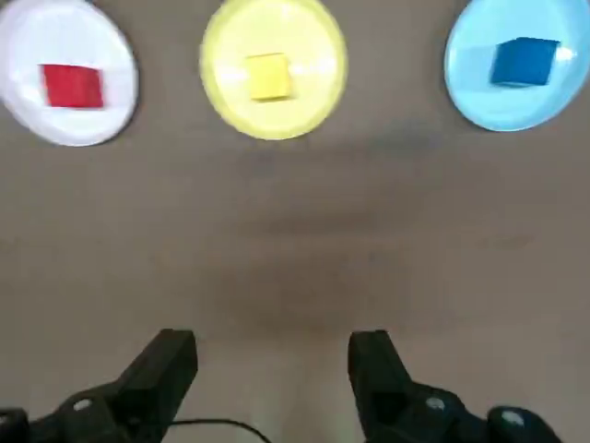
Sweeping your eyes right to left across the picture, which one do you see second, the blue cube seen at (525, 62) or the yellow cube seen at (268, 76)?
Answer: the yellow cube
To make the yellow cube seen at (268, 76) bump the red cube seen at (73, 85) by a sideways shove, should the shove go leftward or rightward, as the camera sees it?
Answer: leftward
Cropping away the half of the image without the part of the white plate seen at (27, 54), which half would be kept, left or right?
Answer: left
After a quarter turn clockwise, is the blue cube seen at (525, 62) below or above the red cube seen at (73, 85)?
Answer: below
